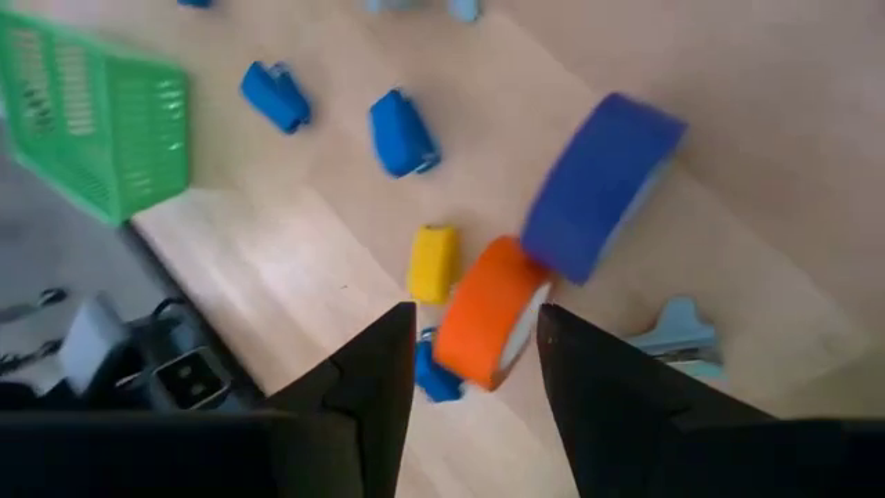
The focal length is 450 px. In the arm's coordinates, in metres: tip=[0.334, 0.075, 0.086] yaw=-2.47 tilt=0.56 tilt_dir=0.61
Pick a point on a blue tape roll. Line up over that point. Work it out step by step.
Blue tape roll: pixel (625, 143)
Spot straight below the gripper: (551, 267)
Offset right in the picture ≈ 0.018 m
Offset up in the picture ≈ 0.041 m
Picture right, in the arm's axes = (cos(yaw), sin(yaw)) = (cos(-2.47), sin(-2.47)) = (-0.783, -0.622)
Picture up, in the arm's axes = (-sin(yaw), cos(yaw)) = (0.622, -0.783)
Move = offset right * picture right + offset up * picture up = 0.018 * (-0.783, -0.622) + 0.041 * (0.622, -0.783) = (0.011, -0.043) m
New position = tip + move = (0.334, 0.075) + (0.011, -0.043) = (0.345, 0.032) m
Length of the move = sqrt(0.011^2 + (-0.043)^2) = 0.044 m
Lined up before moving (within 0.02 m)? 0.044 >= 0.02, so no
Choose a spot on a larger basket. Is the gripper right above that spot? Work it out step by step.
Larger basket: pixel (78, 112)
Spot straight below the gripper: (551, 267)
Offset right in the picture ≈ -0.405 m
Offset up in the picture ≈ 0.043 m
Picture right, in the arm's axes = (cos(yaw), sin(yaw)) = (cos(-2.47), sin(-2.47)) = (-0.783, -0.622)
Picture up, in the arm's axes = (-sin(yaw), cos(yaw)) = (0.622, -0.783)
Move = offset right * picture right + offset up * picture up = -0.405 * (-0.783, -0.622) + 0.043 * (0.622, -0.783) = (0.344, 0.218) m
New position = tip + move = (0.334, 0.075) + (0.344, 0.218) = (0.678, 0.293) m
Length of the move = sqrt(0.344^2 + 0.218^2) = 0.407 m
Lined up (within 0.02 m)? 0.407 >= 0.02, so no
